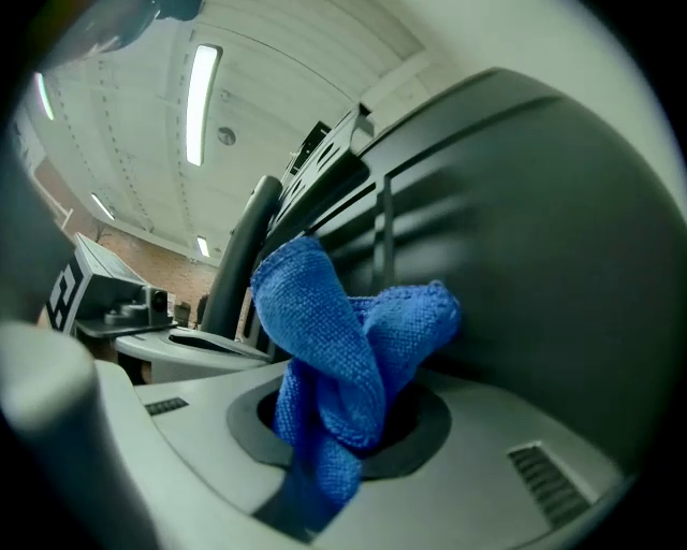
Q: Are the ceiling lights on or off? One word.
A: On
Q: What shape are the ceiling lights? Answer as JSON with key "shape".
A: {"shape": "long rectangle"}
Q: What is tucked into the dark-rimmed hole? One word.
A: Cloth
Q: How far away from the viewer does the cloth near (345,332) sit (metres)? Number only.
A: 0.056
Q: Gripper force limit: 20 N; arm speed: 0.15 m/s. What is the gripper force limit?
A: 20 N
